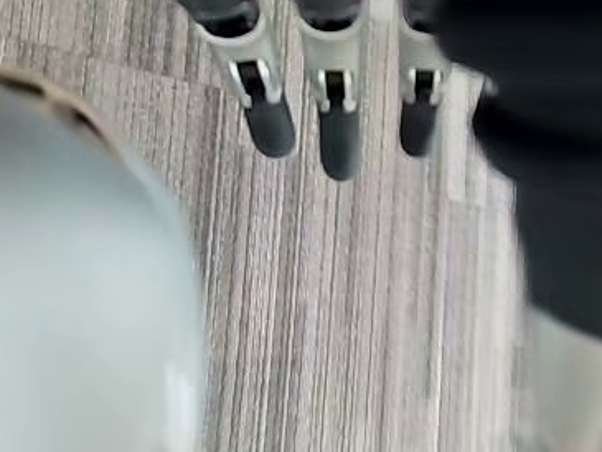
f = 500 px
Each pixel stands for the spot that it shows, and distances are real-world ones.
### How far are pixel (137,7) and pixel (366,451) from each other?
Around 60.1 centimetres, point to point.

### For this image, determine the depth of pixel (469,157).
Its depth is about 75.1 centimetres.

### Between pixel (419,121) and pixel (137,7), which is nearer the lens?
The nearer one is pixel (419,121).

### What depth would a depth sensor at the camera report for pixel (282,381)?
Around 62.0 centimetres.

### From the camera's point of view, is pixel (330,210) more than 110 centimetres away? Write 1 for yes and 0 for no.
0

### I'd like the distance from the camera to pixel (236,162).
Around 62.4 centimetres.

